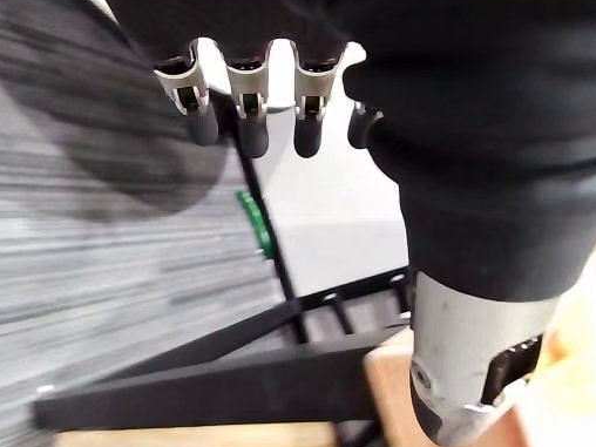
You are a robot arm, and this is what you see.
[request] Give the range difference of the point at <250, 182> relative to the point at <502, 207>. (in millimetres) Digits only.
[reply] 1011
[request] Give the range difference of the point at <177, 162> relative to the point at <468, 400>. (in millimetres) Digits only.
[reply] 828
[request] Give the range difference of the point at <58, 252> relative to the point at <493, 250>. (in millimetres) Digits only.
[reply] 546
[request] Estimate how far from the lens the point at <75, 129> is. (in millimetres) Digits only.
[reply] 732
